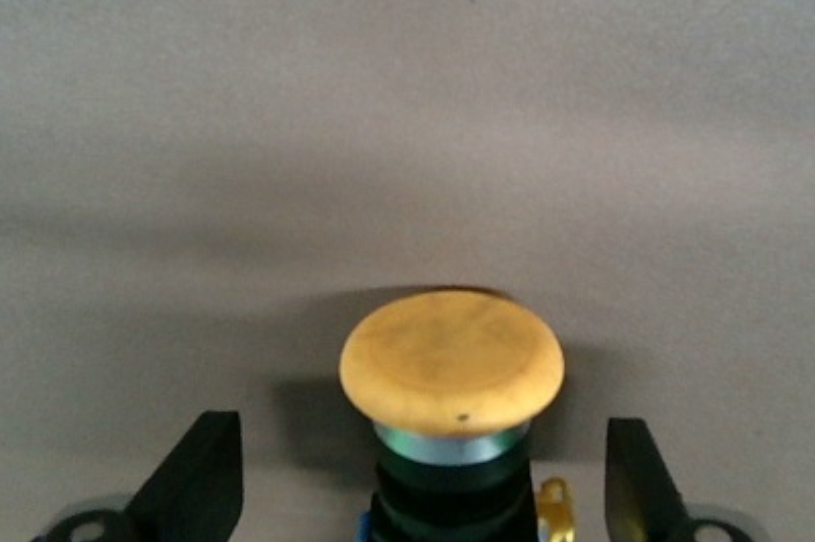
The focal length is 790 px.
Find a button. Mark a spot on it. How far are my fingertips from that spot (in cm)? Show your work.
Where the fingertips would meet: pixel (423, 476), depth ≈ 16.4 cm
Button: pixel (451, 384), depth ≈ 13.0 cm
Forward = object depth − fingertip depth = 13.0 − 16.4 = -3.4 cm
Right of the fingertips ≈ 0.7 cm
Down from the fingertips ≈ -2.8 cm
Straight-line distance = √(forward² + right² + down²) = √((-3.4)² + 0.7² + (-2.8)²) = 4.5 cm
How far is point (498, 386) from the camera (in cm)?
13.1
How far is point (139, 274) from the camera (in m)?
0.152
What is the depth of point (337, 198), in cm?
14.8
